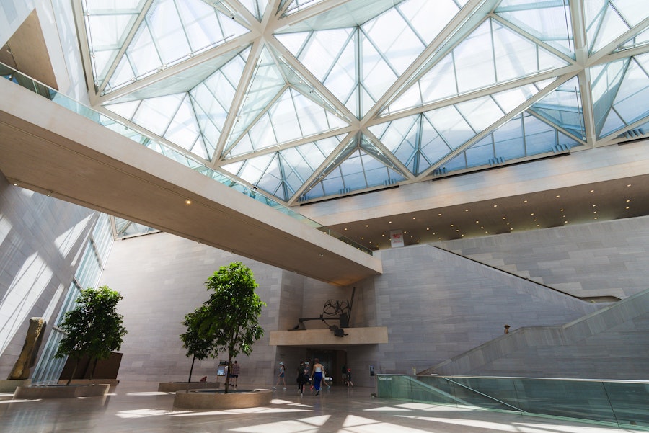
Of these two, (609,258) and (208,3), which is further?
(609,258)

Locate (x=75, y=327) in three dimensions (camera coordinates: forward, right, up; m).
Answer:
(15.32, -11.80, -5.26)

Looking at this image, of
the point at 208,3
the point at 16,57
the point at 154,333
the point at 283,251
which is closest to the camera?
the point at 16,57

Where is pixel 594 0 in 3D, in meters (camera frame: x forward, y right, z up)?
(15.14, 12.64, 10.12)

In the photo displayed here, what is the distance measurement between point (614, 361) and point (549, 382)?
892 centimetres

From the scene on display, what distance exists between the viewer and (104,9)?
13500 mm

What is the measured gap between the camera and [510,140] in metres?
24.7

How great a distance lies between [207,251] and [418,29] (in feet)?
84.6

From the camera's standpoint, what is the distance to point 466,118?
23.0 meters

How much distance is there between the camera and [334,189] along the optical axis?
3130cm

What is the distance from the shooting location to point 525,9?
649 inches

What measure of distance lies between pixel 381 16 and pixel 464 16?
13.9 ft

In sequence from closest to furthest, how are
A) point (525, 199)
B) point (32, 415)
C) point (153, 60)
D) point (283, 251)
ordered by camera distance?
point (32, 415) → point (153, 60) → point (283, 251) → point (525, 199)

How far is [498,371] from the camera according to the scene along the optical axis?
637 inches

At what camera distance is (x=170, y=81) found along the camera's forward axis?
18.8 metres

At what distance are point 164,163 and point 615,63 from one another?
2438cm

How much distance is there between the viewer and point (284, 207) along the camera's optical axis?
60.2 feet

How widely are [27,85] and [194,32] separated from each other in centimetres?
837

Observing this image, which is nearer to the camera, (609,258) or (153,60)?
(153,60)

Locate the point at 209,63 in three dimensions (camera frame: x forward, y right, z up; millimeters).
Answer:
(18734, -6660, 8894)

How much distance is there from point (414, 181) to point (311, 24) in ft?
51.7

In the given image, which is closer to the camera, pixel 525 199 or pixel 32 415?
pixel 32 415

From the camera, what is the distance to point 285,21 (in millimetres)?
15000
